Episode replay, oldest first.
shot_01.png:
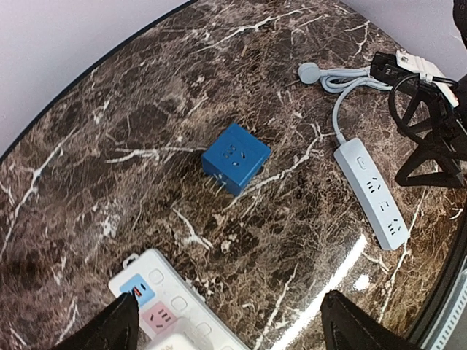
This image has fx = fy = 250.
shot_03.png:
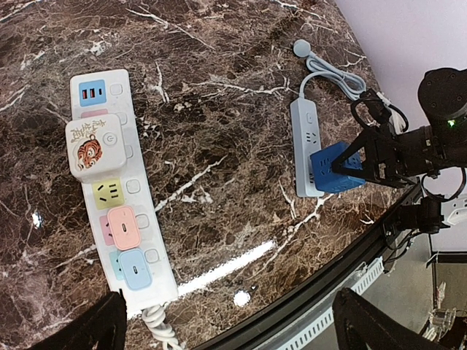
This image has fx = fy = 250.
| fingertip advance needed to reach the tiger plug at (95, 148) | 13.9 centimeters |
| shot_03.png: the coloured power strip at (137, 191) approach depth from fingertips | 18.4 centimeters |
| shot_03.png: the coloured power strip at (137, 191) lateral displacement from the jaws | 10.8 centimeters to the left |
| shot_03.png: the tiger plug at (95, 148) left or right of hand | left |
